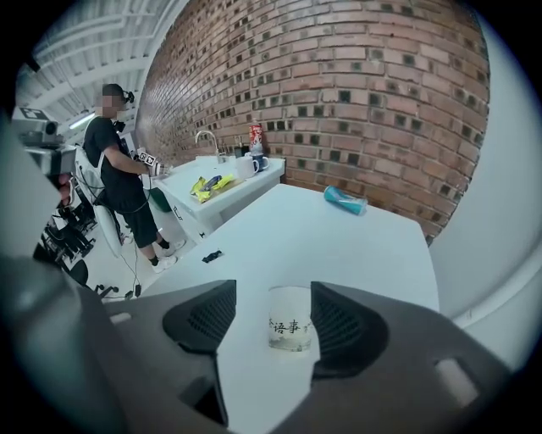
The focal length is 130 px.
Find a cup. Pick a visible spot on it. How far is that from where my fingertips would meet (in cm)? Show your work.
Where the fingertips would meet: at (264, 277), depth ≈ 10.7 cm
Cup: at (247, 166), depth ≈ 58.0 cm
Ahead = object depth - fingertip depth = 58.0 - 10.7 = 47.3 cm
Right of the fingertips ≈ -11.3 cm
Down from the fingertips ≈ -29.7 cm
Distance = √(ahead² + right² + down²) = √(47.3² + (-11.3)² + (-29.7)²) = 57.0 cm
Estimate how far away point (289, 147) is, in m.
0.591
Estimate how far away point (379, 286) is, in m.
0.197
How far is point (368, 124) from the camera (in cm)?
34.1
